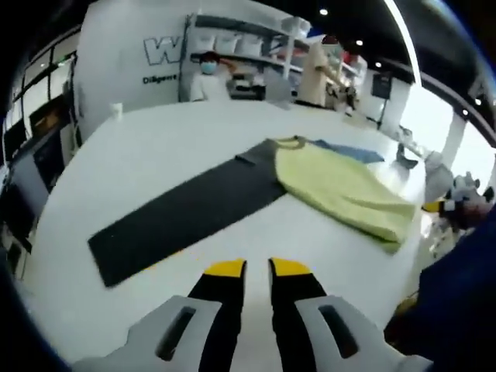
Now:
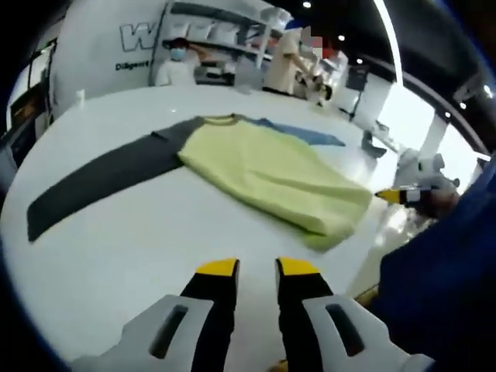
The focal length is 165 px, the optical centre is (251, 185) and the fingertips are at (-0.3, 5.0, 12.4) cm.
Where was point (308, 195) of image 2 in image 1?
[377, 212]
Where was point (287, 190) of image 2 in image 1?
[364, 209]
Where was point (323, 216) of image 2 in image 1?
[393, 228]
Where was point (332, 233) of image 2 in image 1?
[400, 241]
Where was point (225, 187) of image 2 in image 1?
[325, 210]
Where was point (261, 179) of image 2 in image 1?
[346, 201]
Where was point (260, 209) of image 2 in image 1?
[352, 226]
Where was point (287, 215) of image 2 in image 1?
[370, 230]
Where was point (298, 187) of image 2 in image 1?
[370, 206]
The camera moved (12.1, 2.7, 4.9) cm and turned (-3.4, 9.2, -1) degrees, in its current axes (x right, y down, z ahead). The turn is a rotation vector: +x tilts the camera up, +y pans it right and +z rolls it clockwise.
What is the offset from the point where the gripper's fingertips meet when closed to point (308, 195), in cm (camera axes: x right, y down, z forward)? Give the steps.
Match in image 1: (377, 212)
Lens distortion: too large to triangulate
Estimated depth ~ 25.9 cm
Right of the camera ~ 9.3 cm
Down from the camera ~ 1.6 cm
From the fingertips = (right, down, depth) - fingertips = (9.3, 1.6, 25.9) - (-0.3, 5.0, 12.4) = (9.6, -3.4, 13.5) cm
Between the fingers? no
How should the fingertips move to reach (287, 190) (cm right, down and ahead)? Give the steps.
Match in image 1: (364, 209)
Lens distortion: too large to triangulate
Estimated depth ~ 25.6 cm
Right of the camera = (x - centre x) * depth / focal length = (287 - 251) * 25.6 / 165 = 5.6 cm
Down from the camera = (y - centre y) * depth / focal length = (190 - 185) * 25.6 / 165 = 0.8 cm
From the fingertips = (right, down, depth) - fingertips = (5.6, 0.8, 25.6) - (-0.3, 5.0, 12.4) = (5.9, -4.2, 13.2) cm
Between the fingers? no
